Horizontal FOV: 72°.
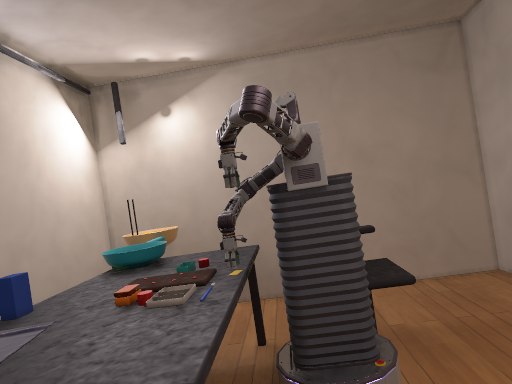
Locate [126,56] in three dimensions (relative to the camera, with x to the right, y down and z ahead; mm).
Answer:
(-1171, -1225, 3165)

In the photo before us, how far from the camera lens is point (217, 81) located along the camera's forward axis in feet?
11.980

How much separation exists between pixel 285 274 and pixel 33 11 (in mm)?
2341

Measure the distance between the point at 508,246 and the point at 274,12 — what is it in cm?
296.2

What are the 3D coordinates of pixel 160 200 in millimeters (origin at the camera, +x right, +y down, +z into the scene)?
(-1011, 90, 3706)

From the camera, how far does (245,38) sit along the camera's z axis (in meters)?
3.164

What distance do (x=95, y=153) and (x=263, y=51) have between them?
6.765 feet

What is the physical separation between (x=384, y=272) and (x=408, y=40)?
8.193 feet

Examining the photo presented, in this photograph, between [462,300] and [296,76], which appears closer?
[462,300]

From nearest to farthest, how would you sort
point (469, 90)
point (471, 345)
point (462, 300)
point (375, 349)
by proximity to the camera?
point (375, 349) → point (471, 345) → point (462, 300) → point (469, 90)

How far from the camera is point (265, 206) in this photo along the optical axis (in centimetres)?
361.9

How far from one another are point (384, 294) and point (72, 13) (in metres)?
3.370

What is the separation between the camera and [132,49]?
3.047 meters

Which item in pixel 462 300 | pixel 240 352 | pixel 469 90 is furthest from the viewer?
pixel 469 90

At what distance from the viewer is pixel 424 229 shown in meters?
3.496

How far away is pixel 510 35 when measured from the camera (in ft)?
9.208

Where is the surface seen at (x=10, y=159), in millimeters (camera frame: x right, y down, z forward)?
(-1782, -236, 2540)

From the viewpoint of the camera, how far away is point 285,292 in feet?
5.420

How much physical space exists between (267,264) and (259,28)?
224.4 cm

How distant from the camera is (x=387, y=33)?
3515 millimetres

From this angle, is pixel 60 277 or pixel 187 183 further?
pixel 187 183

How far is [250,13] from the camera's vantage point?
2.742 meters

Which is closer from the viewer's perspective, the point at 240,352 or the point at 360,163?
the point at 240,352
